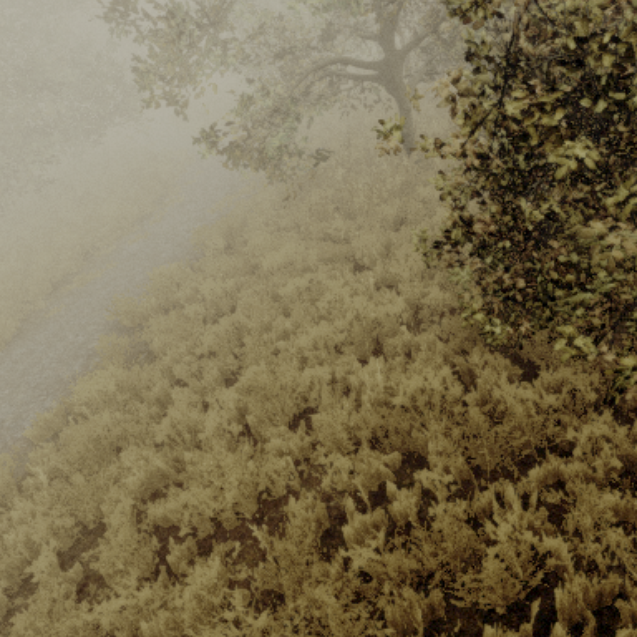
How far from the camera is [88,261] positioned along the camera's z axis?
14.2 metres

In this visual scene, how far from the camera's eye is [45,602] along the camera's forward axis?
4.81 metres

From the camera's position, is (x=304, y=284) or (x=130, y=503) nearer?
(x=130, y=503)

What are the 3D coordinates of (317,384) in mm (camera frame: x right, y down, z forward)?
(23, 743, 6330)

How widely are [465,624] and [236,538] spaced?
89.6 inches

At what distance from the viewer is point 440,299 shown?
6885 mm

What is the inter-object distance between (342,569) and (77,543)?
10.2ft

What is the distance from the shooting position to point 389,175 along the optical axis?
10.2 meters

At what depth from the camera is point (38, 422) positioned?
7752mm

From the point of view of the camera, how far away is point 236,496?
5.10 meters

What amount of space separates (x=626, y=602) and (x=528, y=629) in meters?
0.65

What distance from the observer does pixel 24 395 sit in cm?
914

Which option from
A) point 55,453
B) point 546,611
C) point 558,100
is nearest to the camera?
point 558,100

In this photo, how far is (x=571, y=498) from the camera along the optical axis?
4.02 metres

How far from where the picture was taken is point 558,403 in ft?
15.3

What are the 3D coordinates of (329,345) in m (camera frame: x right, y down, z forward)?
(0.17, 0.32, 6.75)

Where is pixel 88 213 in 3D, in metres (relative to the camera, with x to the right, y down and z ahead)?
(-6.93, -3.30, 16.84)

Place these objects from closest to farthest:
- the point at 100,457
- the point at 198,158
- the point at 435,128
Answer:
the point at 100,457
the point at 435,128
the point at 198,158

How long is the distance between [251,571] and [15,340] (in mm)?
8466

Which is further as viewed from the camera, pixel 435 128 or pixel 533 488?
pixel 435 128

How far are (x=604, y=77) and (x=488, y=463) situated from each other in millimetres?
3186

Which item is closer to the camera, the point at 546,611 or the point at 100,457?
the point at 546,611

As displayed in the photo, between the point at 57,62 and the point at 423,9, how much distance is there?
1475cm
